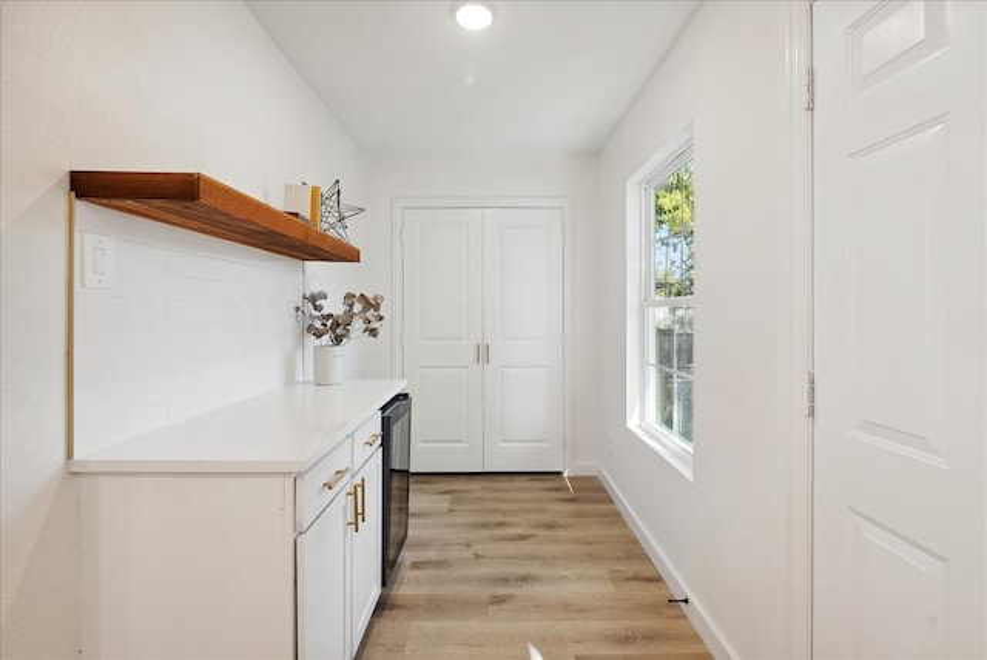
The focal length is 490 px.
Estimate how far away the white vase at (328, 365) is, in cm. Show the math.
Edges: (328, 345), (328, 385)
True size ≈ 19.2 cm
Size in the image = 385 − 345 = 40 px
Distance = focal length × true size ÷ size in the image = 490 × 19.2 ÷ 40 = 235.2 cm
